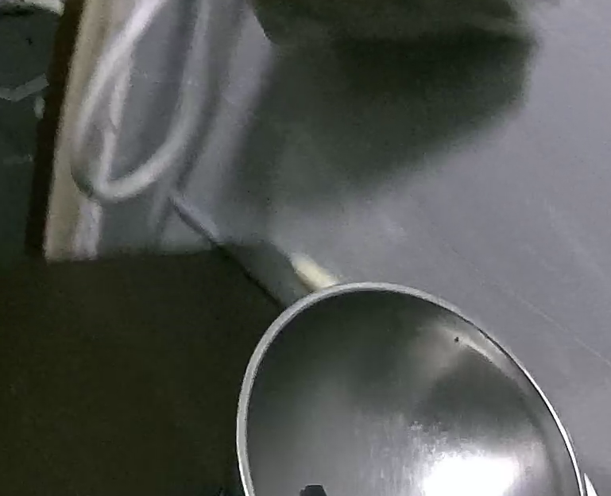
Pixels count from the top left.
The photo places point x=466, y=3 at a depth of 16.5 inches.
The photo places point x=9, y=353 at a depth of 15.4 inches.
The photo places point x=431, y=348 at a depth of 8.3 inches.
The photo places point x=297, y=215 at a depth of 26.5 inches.
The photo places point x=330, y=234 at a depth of 25.2 inches.
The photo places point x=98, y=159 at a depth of 31.1 inches.
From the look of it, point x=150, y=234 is 35.0 inches from the camera.
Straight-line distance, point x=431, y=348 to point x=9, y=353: 12.6 inches.
